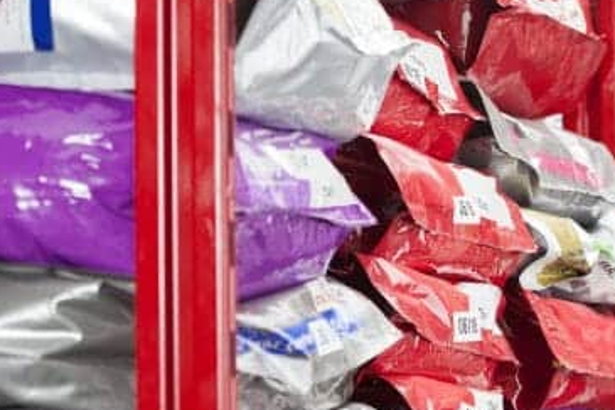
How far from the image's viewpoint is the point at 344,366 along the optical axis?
2.44 m

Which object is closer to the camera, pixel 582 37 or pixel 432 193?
pixel 432 193

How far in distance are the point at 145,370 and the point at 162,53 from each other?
338 mm

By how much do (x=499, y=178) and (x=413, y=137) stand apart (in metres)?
0.31

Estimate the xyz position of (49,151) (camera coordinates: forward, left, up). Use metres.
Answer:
(2.19, 0.28, 0.06)

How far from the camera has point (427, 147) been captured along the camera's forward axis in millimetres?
2853

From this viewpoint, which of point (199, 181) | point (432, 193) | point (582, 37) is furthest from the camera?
point (582, 37)

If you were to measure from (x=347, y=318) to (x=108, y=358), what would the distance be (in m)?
0.38

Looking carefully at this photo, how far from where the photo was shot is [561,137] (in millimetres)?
3244

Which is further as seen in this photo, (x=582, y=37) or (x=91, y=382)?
(x=582, y=37)

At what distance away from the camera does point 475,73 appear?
3072 mm

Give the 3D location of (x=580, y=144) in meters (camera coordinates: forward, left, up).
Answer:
(3.31, -0.45, 0.10)

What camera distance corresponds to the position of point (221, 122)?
84.3 inches

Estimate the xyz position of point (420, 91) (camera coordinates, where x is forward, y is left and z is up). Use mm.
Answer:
(2746, -154, 154)

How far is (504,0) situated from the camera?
3.04 meters

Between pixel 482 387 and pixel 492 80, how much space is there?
1.70ft

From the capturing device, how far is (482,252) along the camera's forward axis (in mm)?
2867

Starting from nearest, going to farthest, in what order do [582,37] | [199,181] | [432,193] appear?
[199,181] → [432,193] → [582,37]

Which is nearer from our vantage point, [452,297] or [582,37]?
[452,297]

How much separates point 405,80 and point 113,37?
62 centimetres

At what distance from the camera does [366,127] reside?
99.8 inches

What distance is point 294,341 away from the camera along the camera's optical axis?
91.7 inches

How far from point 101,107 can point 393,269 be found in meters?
0.58
